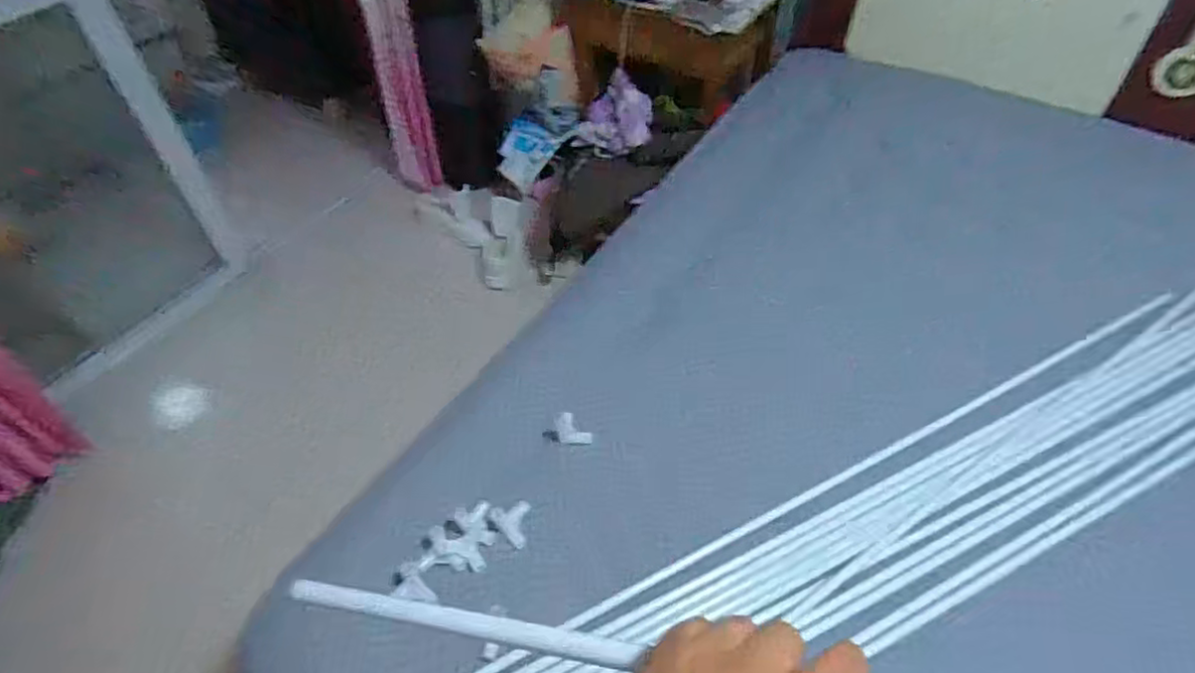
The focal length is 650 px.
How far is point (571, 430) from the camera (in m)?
1.06
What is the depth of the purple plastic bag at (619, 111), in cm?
185.0
